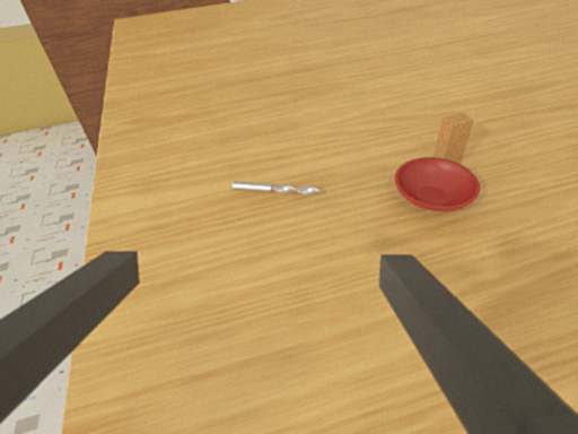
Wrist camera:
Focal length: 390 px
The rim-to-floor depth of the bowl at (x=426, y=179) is 0.8 inches.
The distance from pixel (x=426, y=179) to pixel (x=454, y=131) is 2.3 inches.
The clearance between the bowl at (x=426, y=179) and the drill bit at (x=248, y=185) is 3.1 inches.
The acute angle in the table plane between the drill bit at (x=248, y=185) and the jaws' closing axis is 10 deg.
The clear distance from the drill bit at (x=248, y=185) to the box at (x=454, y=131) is 5.6 inches.
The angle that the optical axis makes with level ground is 44 deg.
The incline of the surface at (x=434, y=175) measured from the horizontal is 36 deg.
